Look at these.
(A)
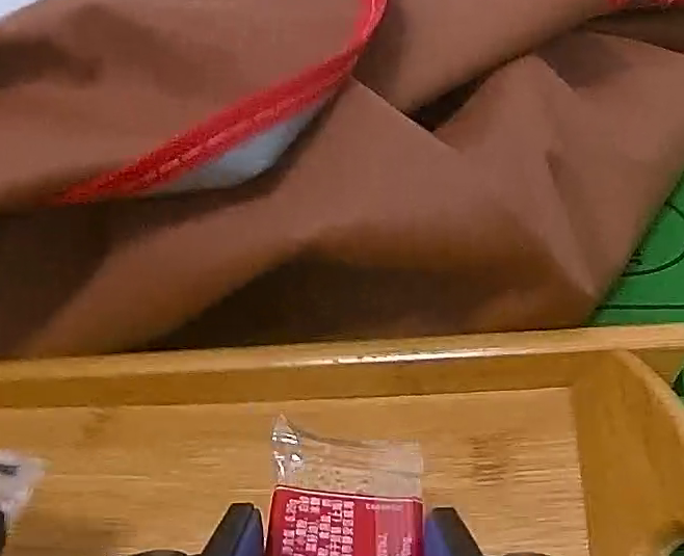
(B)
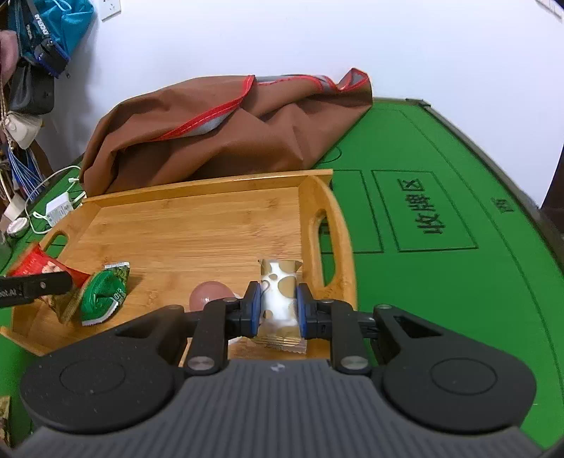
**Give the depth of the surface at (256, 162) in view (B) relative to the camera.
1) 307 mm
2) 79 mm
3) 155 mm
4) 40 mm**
1

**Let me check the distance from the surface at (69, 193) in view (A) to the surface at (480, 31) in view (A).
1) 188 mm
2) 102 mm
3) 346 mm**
1

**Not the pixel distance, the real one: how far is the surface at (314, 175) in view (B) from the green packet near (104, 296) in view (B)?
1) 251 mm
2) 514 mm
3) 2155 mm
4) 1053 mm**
1

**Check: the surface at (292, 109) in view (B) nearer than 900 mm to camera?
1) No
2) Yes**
2

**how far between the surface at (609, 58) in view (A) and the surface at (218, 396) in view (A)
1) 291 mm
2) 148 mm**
1

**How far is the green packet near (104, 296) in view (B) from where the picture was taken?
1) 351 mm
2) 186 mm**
2

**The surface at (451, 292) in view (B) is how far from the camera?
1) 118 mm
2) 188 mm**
2

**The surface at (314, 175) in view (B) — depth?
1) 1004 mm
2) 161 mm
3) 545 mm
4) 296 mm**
4

